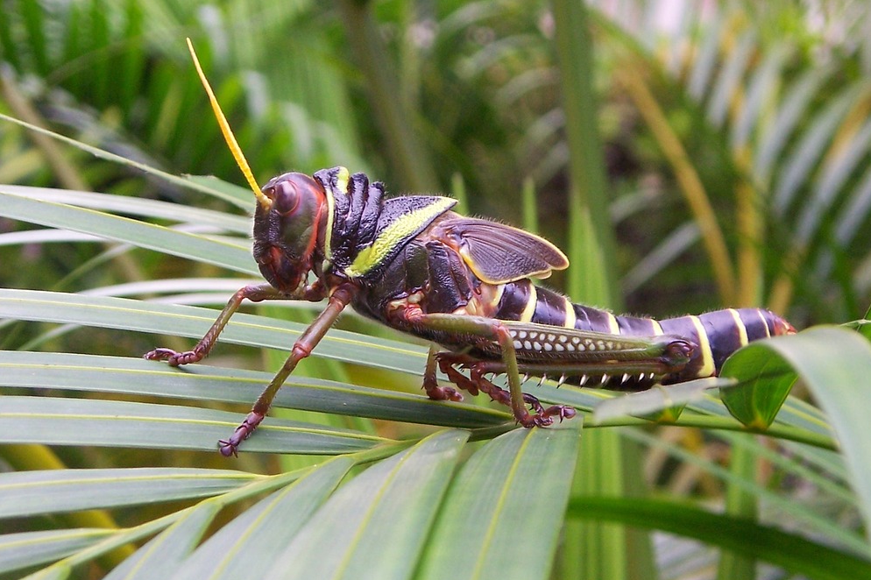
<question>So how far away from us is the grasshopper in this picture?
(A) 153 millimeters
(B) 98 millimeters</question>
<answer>(A)</answer>
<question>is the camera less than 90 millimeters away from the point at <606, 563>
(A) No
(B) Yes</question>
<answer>(A)</answer>
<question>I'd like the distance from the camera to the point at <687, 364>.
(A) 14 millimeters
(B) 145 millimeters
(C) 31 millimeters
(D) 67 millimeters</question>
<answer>(B)</answer>
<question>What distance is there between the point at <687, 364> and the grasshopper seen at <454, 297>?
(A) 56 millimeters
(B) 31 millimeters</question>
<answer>(B)</answer>
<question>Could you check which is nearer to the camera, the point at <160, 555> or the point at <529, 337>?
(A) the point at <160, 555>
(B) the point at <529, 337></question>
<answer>(A)</answer>
